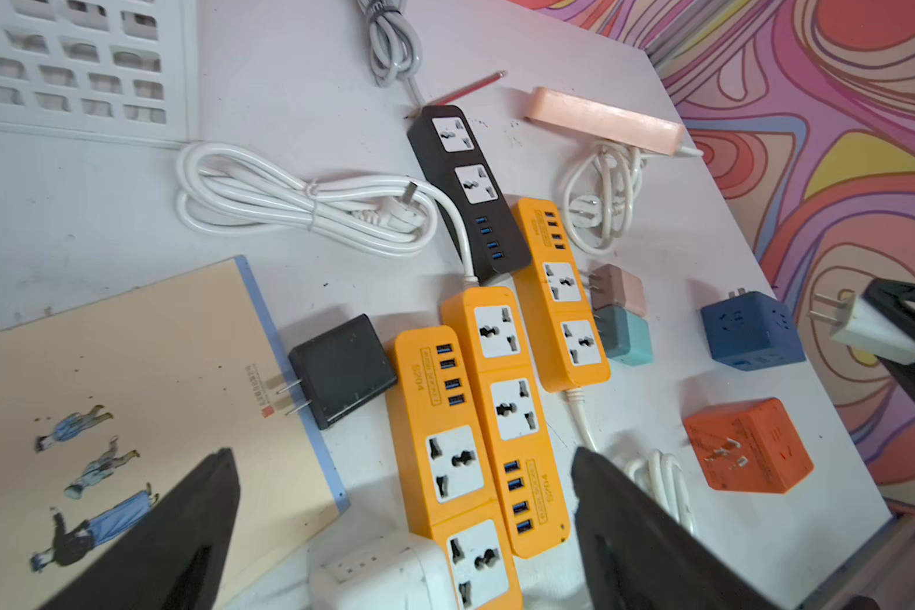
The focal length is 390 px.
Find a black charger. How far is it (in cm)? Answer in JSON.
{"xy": [342, 371], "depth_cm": 23.6}
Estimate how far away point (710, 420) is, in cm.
35.5
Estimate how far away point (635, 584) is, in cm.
7.3
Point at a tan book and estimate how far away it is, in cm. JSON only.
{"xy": [81, 395], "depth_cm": 19.8}
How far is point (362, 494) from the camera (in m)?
0.237
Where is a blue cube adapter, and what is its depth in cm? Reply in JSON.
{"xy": [750, 334], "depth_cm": 40.6}
